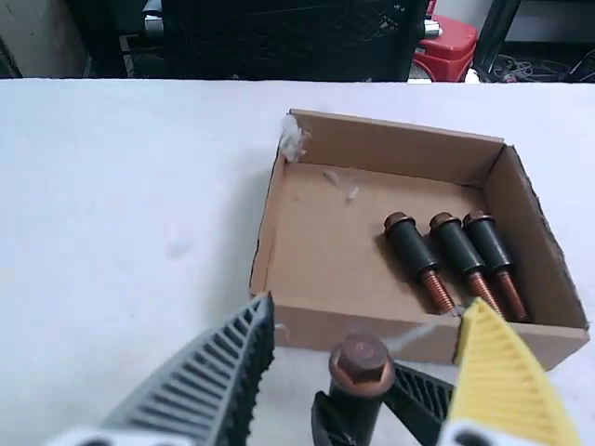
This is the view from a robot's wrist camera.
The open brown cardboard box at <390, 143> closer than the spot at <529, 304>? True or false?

false

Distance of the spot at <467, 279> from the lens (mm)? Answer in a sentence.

The camera sees the spot at <467, 279> at a depth of 236 mm.

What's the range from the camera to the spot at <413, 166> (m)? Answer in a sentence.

The z-distance from the camera to the spot at <413, 166> is 0.291 m.

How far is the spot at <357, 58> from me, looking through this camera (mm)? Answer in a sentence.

The camera sees the spot at <357, 58> at a depth of 619 mm.

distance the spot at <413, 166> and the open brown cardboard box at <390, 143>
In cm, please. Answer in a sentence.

Taking depth into account, the spot at <413, 166> and the open brown cardboard box at <390, 143> are 2.6 cm apart.

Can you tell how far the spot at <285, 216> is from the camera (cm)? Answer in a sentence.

The spot at <285, 216> is at a depth of 25.5 cm.

